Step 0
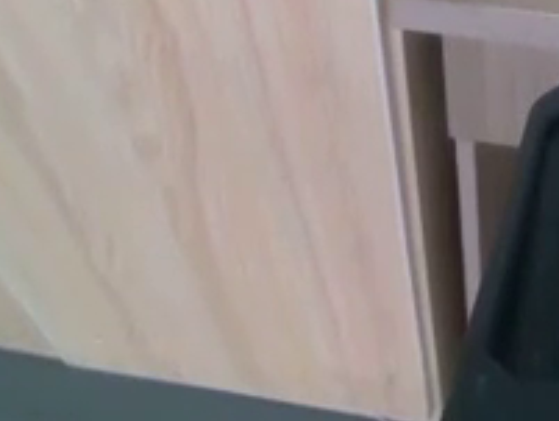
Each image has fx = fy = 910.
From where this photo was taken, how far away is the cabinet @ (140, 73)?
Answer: Maybe 64.2 centimeters.
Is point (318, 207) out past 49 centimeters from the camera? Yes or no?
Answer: yes
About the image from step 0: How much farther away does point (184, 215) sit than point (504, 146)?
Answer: 10.1 centimeters, approximately.
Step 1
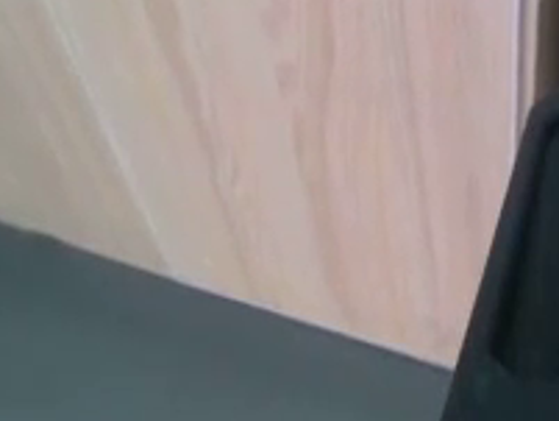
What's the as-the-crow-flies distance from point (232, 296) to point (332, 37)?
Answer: Just about 45.3 centimeters.
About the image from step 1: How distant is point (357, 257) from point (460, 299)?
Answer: 10.7 centimeters
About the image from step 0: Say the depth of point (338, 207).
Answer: 69.7 centimeters from the camera.
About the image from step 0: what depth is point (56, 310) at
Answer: 95.7 centimeters or so.
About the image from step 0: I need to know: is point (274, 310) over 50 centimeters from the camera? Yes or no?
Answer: yes
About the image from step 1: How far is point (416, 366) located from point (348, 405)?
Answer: I get 8.8 centimeters.
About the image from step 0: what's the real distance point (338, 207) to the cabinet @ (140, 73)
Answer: It comes to 17.1 centimeters.
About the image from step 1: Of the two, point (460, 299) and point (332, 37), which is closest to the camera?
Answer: Point (332, 37) is closest.
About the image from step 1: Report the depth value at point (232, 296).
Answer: Maybe 105.5 centimeters.
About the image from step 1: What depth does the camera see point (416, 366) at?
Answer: 107.4 centimeters or so.
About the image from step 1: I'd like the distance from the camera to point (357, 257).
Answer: I'd say 88.7 centimeters.
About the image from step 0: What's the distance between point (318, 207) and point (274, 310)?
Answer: It comes to 16.9 centimeters.
